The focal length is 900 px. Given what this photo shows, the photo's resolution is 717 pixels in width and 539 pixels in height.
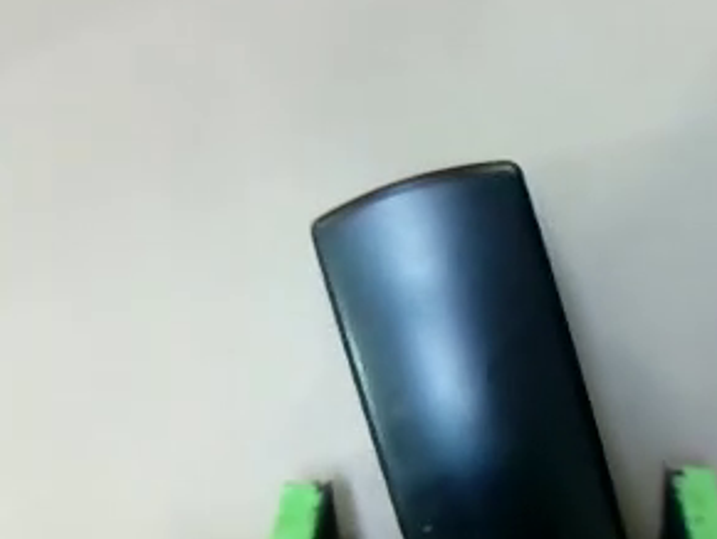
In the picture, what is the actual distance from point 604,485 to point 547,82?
7.9 cm

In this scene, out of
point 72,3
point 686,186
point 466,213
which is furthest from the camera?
point 72,3

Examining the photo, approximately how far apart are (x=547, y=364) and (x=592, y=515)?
0.02 metres

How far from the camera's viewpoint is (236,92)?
17.1 centimetres

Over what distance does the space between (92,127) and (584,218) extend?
0.320 feet

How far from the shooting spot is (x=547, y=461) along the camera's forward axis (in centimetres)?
11.3

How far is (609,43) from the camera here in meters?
0.16

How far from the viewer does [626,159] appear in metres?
0.16

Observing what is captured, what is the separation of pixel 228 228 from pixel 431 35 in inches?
2.07

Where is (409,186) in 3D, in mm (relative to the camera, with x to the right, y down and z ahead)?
(6, -10, 113)

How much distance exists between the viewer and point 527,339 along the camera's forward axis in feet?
0.37

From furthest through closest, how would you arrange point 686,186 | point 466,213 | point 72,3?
point 72,3 > point 686,186 > point 466,213

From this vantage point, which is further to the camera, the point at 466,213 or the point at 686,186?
the point at 686,186

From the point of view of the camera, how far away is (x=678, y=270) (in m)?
0.15

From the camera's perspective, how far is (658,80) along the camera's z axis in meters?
0.16

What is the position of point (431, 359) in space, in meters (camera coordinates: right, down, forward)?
(0.009, 0.011, 0.114)

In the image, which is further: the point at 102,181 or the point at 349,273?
the point at 102,181

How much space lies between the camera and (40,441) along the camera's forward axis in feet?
0.55

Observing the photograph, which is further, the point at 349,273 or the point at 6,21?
the point at 6,21

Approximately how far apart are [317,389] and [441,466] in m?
0.05

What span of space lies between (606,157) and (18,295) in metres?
0.12

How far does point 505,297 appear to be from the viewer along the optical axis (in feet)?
0.37

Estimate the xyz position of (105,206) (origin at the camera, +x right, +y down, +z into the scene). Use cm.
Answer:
(-5.0, -1.2, 17.2)
